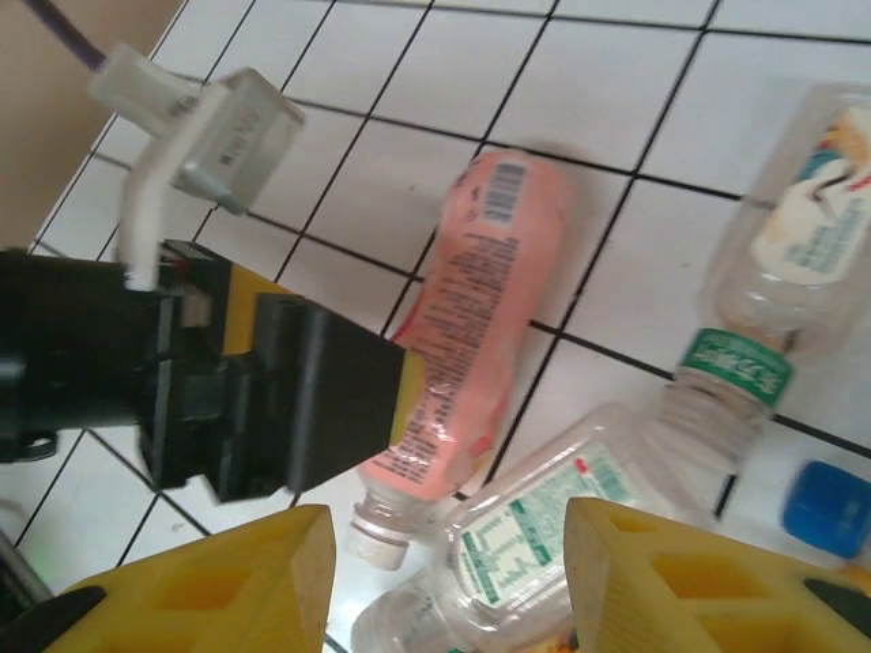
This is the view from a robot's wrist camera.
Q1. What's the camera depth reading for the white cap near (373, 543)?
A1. 245 millimetres.

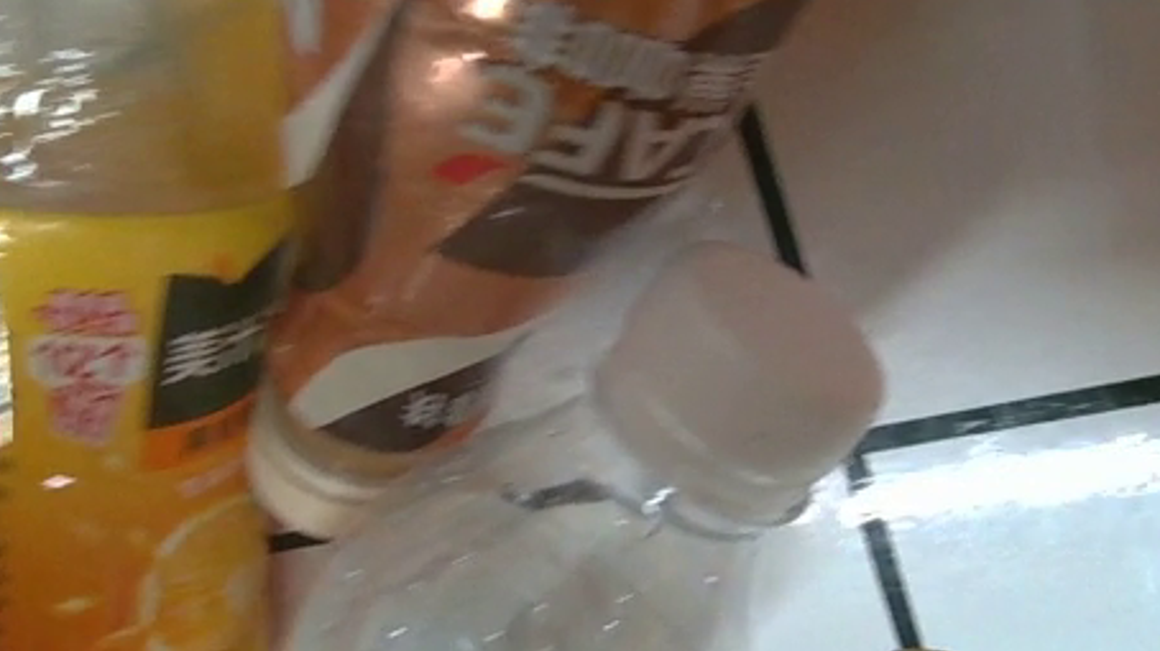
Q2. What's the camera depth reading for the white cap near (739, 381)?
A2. 115 millimetres.

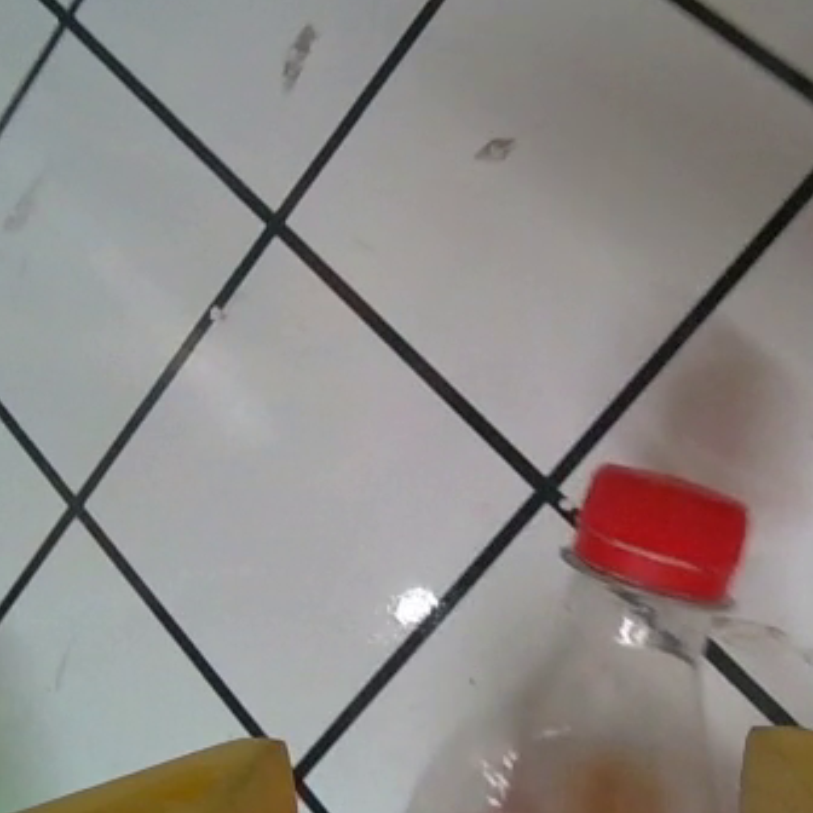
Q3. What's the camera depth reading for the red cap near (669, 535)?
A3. 162 millimetres.

